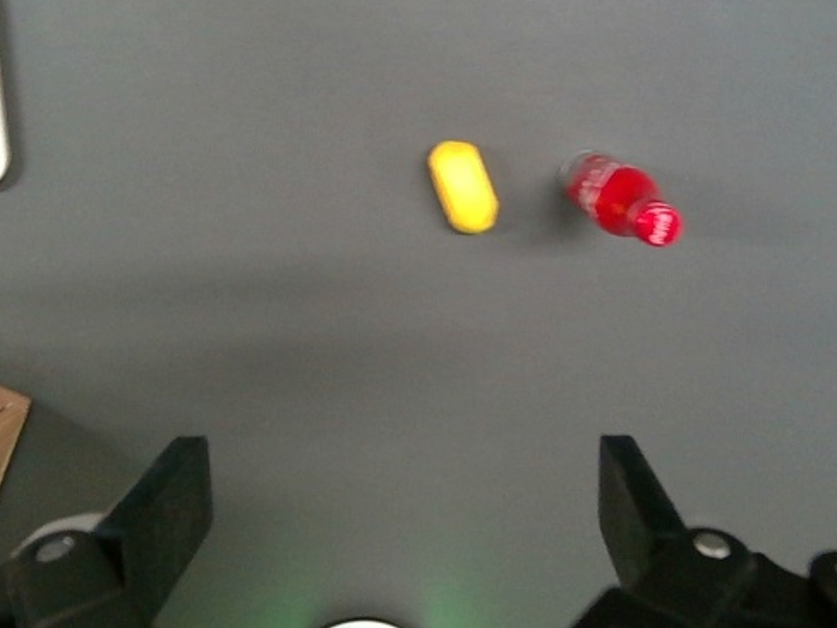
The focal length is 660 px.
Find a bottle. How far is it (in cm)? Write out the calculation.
Pixel: (611, 191)
Opposite edges: (599, 225), (647, 173)
Span in the image = sqrt((647 - 599)^2 + (225 - 173)^2) = 71 px
True span ≈ 4.8 cm
Depth = focal length * true span / span in the image = 660 * 4.8 / 71 = 44.6 cm
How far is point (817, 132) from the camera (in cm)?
58.6
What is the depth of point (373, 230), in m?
0.588
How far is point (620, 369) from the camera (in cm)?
62.8
